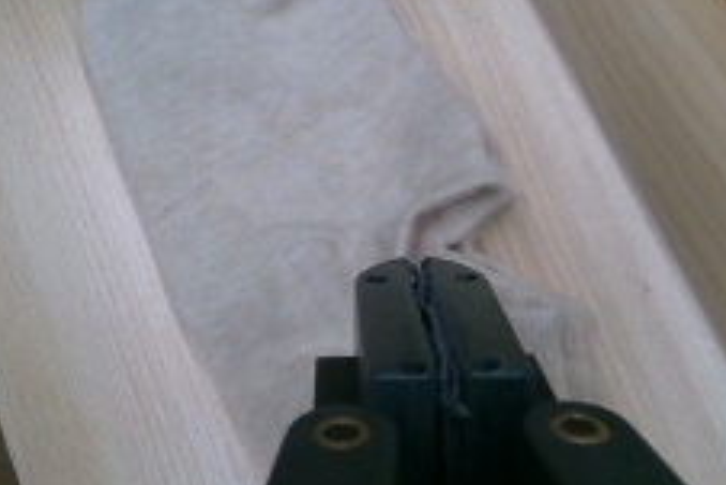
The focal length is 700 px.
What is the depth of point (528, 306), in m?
0.168
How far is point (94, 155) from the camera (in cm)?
18.5
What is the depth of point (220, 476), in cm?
16.9
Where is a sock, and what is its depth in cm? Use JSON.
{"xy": [268, 142], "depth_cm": 18.1}
